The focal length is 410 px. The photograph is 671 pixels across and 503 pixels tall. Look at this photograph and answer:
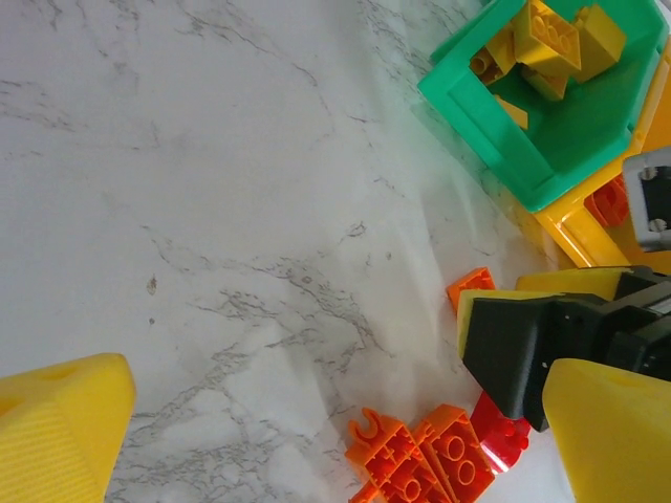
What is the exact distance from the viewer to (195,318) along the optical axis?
0.642 ft

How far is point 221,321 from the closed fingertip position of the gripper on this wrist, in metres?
0.120

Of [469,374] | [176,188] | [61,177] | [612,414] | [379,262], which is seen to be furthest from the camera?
[469,374]

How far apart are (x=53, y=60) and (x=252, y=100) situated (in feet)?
0.299

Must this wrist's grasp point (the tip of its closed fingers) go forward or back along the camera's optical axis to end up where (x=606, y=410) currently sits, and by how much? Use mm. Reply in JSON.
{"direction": "back", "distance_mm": 21}

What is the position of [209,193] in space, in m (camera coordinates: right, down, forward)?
(-0.063, -0.028, 0.207)

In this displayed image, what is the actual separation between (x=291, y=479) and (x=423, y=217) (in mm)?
172

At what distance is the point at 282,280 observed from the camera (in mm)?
219

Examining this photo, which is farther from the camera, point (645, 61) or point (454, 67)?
point (645, 61)

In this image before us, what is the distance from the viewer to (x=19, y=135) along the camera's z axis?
0.172 metres

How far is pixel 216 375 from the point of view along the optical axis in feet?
0.645

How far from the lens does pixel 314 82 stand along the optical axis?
9.65 inches

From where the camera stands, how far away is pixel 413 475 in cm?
21.6

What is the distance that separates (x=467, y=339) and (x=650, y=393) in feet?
0.439

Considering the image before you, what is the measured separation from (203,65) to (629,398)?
22.4cm

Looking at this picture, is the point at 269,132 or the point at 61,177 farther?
the point at 269,132

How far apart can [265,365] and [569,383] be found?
0.500 ft

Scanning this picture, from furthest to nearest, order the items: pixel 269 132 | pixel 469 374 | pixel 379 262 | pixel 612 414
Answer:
1. pixel 469 374
2. pixel 379 262
3. pixel 269 132
4. pixel 612 414

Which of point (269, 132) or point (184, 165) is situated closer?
point (184, 165)

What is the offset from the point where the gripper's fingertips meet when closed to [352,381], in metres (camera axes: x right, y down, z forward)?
(0.010, 0.045, 0.135)

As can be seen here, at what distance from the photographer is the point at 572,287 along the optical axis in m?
0.233

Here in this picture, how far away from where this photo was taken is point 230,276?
206 millimetres

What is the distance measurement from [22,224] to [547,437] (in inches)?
13.72

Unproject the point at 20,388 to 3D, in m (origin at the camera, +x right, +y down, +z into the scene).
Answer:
(-0.058, 0.025, 0.075)

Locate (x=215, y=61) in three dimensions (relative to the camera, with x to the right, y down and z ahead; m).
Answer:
(-0.063, -0.101, 0.218)

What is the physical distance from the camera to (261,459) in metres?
0.201

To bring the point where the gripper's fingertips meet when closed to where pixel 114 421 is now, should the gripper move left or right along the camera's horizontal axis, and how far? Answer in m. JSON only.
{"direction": "left", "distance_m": 0.049}
